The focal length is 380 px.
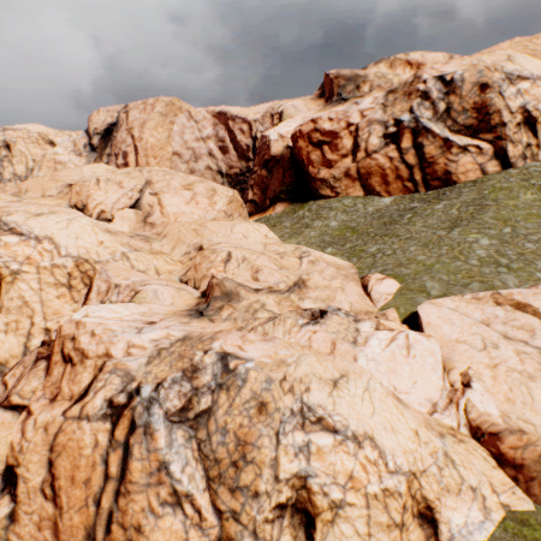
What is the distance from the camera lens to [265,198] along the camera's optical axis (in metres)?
60.3

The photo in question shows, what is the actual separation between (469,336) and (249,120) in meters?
61.6

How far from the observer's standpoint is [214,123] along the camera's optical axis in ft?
255

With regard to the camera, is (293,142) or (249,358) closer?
(249,358)

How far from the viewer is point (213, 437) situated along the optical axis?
12.6 meters

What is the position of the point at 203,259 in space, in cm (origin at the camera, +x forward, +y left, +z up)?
(2930, 515, 94)

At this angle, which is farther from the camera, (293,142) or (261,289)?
(293,142)

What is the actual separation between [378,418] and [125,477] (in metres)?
8.31

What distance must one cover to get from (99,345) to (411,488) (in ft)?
41.3

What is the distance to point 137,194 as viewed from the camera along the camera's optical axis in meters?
45.3

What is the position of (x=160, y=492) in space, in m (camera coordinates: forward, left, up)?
(11.46, 3.24, -6.47)

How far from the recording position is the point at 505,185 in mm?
39066

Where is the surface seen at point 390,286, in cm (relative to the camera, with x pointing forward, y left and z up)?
(2769, -846, -108)

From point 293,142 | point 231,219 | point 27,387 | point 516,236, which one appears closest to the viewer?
point 27,387

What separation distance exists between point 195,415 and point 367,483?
574 centimetres

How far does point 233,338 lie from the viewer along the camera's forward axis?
49.1 feet

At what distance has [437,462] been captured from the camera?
45.1 ft

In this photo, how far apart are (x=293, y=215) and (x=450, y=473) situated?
39770 mm

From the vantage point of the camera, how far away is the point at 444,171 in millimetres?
44466

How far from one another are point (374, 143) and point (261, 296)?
101 ft

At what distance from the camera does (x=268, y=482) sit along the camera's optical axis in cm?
1134

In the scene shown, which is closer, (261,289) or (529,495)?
(529,495)

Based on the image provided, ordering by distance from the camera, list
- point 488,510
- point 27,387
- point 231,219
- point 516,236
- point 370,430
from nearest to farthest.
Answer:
point 370,430 → point 488,510 → point 27,387 → point 516,236 → point 231,219
